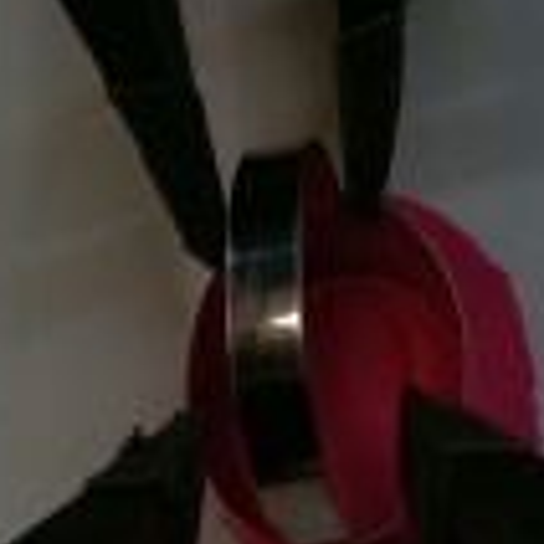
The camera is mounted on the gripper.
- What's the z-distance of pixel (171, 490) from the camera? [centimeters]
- 11.7 cm
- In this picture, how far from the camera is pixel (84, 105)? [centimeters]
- 25.6 cm
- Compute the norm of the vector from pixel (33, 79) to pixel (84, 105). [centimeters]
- 2.2 cm
